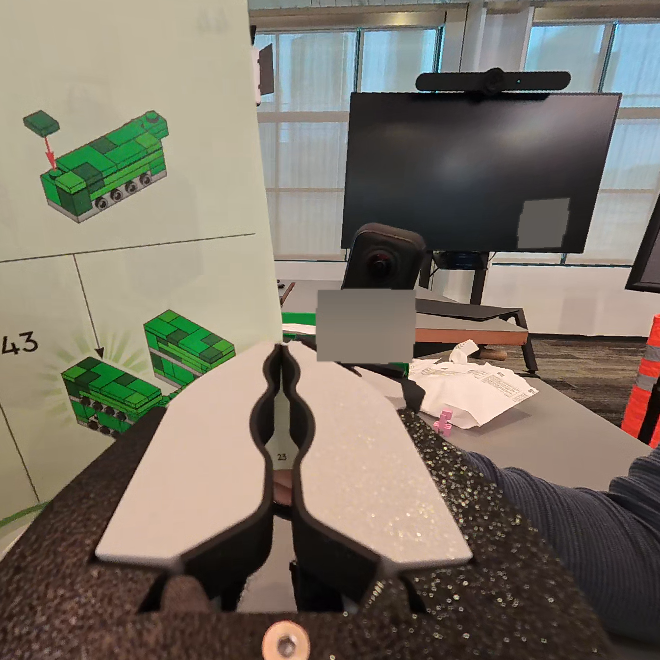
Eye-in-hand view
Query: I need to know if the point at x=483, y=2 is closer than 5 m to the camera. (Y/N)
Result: Y.
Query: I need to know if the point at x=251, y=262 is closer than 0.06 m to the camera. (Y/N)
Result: N.
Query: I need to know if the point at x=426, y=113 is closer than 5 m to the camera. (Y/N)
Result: Y.
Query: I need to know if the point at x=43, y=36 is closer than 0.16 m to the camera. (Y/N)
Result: Y.
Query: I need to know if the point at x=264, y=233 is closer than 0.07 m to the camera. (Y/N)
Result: N.
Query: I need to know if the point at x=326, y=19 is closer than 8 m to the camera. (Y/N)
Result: Y.
